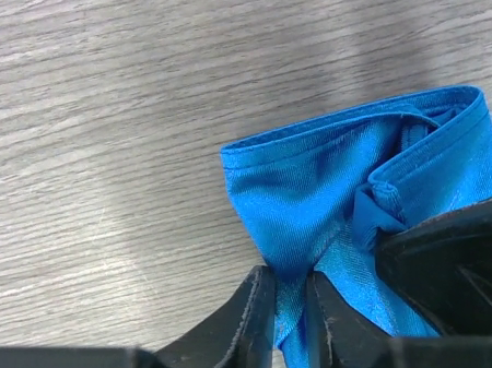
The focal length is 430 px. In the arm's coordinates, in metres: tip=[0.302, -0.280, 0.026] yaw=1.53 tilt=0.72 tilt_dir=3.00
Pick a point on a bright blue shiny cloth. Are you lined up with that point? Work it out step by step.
Bright blue shiny cloth: pixel (317, 184)
Spot straight below the gripper: (288, 282)
Offset right in the image ≈ 0.009 m
Offset up in the image ≈ 0.034 m
Image right, in the arm's axes = (cos(yaw), sin(yaw)) = (cos(1.53), sin(1.53)) = (0.041, 0.999)
Image up, in the arm's axes = (-sin(yaw), cos(yaw)) = (-0.999, 0.041)
Move = offset right × image right + offset up × image up = 0.009 × (0.041, 0.999) + 0.034 × (-0.999, 0.041) = (-0.034, 0.010) m
New position = tip + move = (0.302, -0.280) + (-0.034, 0.010) = (0.268, -0.270) m
Distance to move = √((-0.034)² + 0.010²) = 0.035 m
Lined up (within 0.02 m)? 0.035 ≥ 0.02, so no
